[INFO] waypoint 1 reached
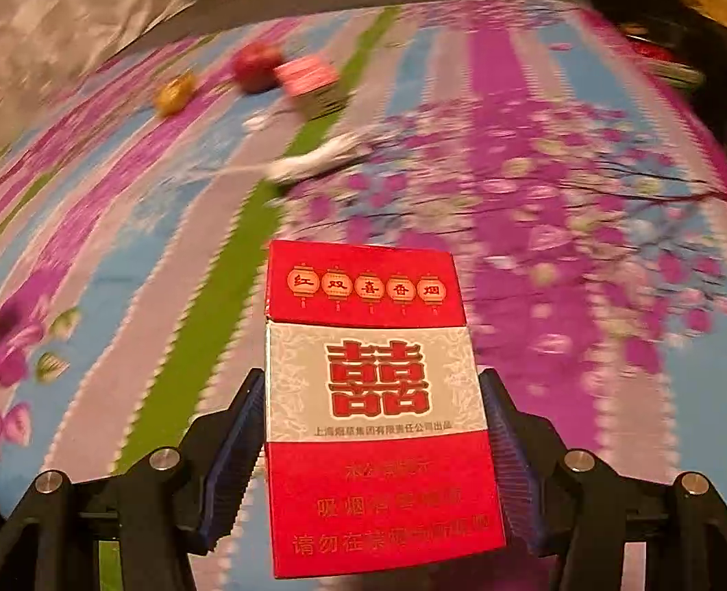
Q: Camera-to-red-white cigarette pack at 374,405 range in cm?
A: Approximately 9.8 centimeters.
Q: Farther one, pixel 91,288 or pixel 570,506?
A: Farther: pixel 91,288
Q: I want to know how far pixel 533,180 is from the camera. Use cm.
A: I'd say 29.8 centimeters.
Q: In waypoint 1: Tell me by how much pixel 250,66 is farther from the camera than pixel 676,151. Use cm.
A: About 21.9 centimeters.
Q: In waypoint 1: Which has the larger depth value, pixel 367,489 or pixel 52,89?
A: Farther: pixel 52,89
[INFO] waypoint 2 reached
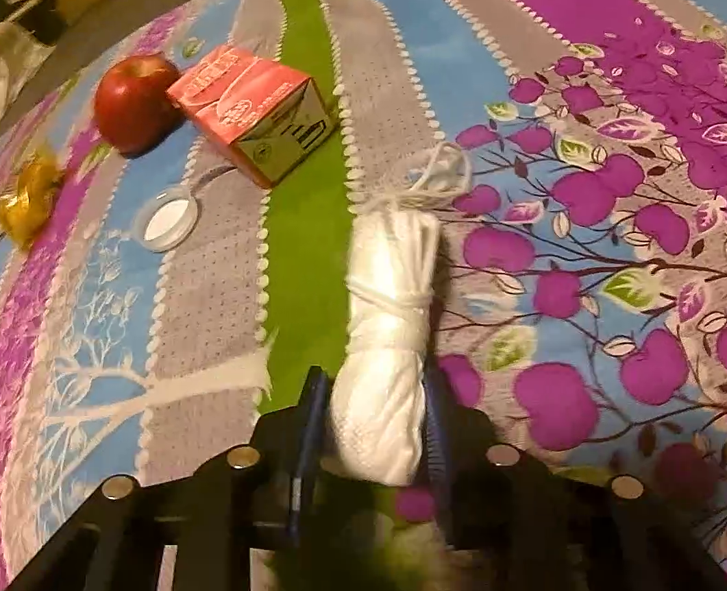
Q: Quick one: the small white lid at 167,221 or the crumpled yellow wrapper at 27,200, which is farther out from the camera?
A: The crumpled yellow wrapper is more distant.
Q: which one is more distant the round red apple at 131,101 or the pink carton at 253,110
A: Probably the round red apple.
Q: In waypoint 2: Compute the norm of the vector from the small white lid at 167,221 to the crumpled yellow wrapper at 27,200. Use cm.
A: Straight line: 17.1 centimeters.
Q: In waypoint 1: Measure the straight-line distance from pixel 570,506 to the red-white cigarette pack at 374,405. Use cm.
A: ~5.1 centimeters
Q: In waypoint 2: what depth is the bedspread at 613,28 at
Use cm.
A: That's 17.1 centimeters.
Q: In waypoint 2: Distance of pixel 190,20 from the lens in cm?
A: The depth is 43.5 centimeters.
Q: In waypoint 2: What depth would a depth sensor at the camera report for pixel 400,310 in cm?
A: I'd say 11.7 centimeters.
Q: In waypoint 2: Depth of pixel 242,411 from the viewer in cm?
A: It's about 13.7 centimeters away.
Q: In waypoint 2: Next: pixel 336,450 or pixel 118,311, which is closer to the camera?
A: Should be pixel 336,450.
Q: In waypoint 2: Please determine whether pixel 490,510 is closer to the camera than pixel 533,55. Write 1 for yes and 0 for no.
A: 1
